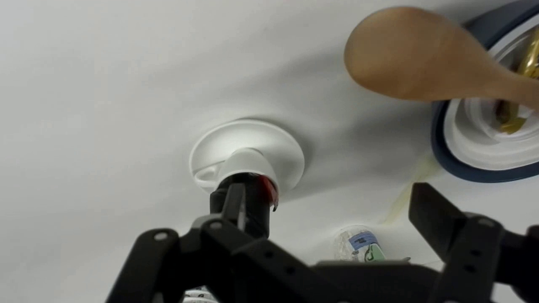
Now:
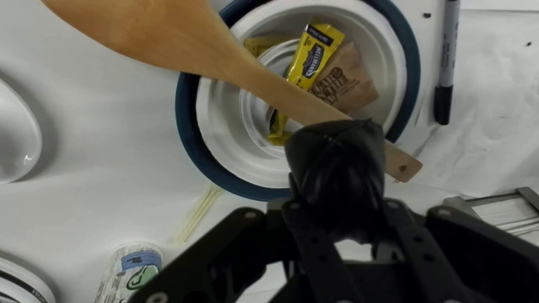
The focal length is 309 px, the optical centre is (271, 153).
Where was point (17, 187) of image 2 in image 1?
hidden
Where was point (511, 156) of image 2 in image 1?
out of view
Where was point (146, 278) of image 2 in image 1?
[376, 254]
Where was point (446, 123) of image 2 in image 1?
out of view
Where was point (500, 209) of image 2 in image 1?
out of view
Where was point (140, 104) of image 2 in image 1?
[367, 121]
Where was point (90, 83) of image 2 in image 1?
[332, 115]
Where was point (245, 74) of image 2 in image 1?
[504, 88]
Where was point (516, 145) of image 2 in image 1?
out of view
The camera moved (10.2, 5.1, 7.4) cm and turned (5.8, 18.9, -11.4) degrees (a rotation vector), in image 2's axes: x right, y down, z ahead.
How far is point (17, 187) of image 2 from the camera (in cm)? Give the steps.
Match in image 1: hidden, so can't triangulate
Depth ≈ 28.6 cm
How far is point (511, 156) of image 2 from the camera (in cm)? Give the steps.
Match in image 1: out of view, so can't triangulate
Depth ≈ 38.7 cm
